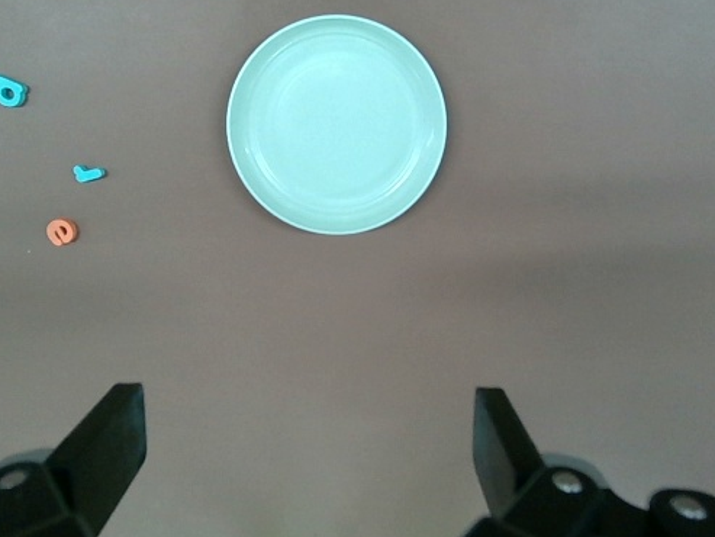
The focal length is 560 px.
Is the blue plate small enough across to fit a 20 inches opening? True or false?
true

What's the distance to the blue plate from the camera position? Use inches.
20.8 inches

